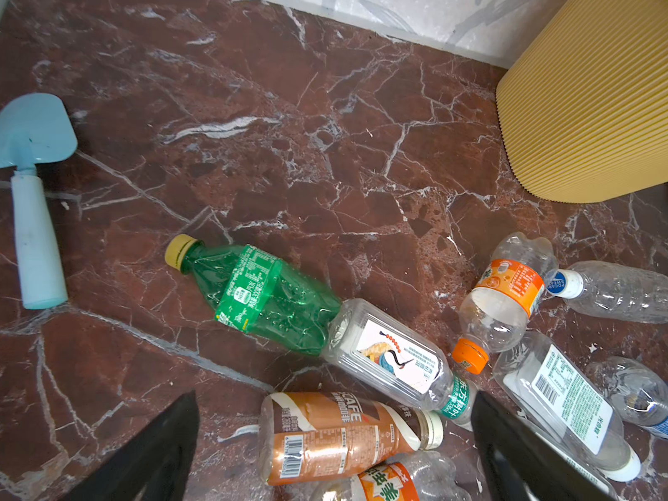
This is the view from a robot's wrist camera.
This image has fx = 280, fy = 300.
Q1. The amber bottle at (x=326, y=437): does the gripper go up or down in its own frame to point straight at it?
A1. Down

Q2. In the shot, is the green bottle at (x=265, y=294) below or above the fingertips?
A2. Above

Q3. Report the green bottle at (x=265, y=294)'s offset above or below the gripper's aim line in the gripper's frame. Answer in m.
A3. Down 0.056 metres

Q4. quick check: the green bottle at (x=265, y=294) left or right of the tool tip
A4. Left

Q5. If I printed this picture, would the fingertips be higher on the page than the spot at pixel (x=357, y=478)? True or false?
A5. True

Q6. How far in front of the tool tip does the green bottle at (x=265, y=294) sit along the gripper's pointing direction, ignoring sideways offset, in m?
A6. 0.142 metres

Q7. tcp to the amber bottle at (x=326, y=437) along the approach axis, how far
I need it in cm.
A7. 6.8 centimetres

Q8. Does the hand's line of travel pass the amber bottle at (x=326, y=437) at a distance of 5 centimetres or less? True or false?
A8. False

